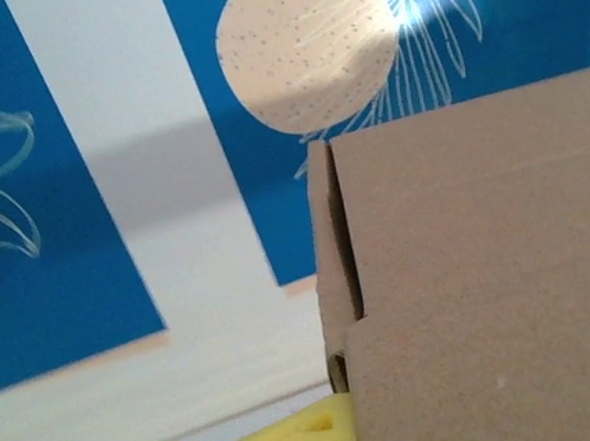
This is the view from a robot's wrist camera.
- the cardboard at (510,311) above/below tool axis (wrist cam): up: 22 mm
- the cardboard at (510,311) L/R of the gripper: right
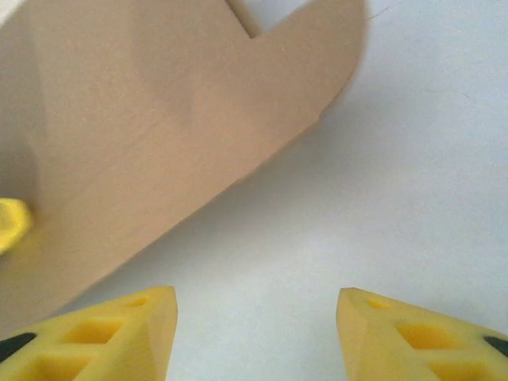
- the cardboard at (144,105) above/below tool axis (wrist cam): up: 40 mm
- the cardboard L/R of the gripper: left
